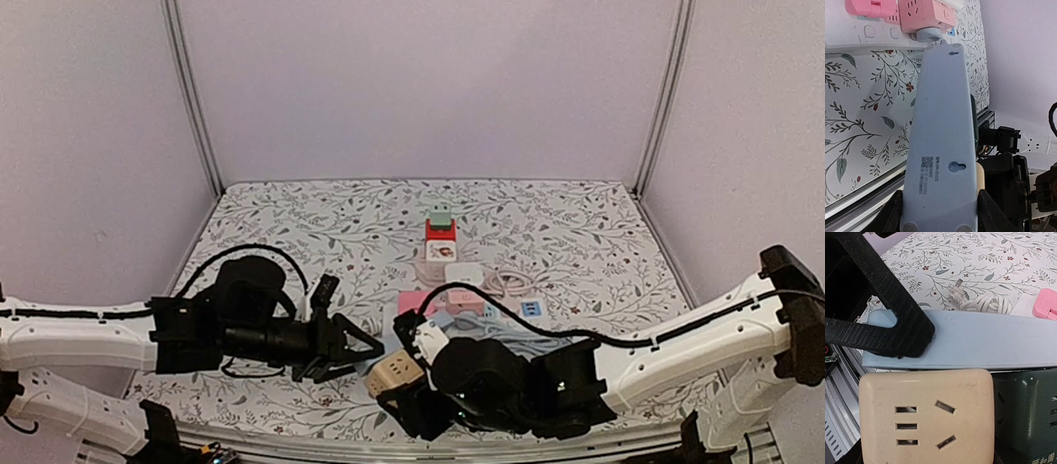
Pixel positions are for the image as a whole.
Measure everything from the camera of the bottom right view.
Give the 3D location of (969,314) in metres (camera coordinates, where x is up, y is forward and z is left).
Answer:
(0.015, 0.073, -0.013)

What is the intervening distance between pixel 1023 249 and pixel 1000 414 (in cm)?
42.2

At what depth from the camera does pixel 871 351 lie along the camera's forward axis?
61 millimetres

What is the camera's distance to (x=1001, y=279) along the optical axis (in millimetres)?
300

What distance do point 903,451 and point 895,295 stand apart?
0.060 metres

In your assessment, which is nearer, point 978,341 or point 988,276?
point 978,341

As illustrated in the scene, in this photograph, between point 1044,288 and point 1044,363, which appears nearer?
point 1044,363

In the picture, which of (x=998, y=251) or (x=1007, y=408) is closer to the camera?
(x=1007, y=408)

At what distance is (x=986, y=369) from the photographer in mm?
70

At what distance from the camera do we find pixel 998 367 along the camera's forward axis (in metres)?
0.070

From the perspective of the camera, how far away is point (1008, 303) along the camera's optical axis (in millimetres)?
233

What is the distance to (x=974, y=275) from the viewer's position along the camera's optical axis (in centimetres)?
32.2

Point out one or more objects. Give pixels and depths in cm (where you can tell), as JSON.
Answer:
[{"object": "beige cube plug", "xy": [925, 420], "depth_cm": 5.6}, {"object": "coiled white cable", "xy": [984, 304]}, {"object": "pink adapter", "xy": [1053, 304], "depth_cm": 19.6}, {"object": "dark green cube", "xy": [1037, 418], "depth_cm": 6.4}]

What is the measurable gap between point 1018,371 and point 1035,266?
0.343m

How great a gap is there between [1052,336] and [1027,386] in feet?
0.110

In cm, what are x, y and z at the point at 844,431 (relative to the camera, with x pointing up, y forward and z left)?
(-14.4, 22.2, 16.0)

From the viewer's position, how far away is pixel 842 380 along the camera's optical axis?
10.76 inches

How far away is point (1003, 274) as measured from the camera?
30.6cm
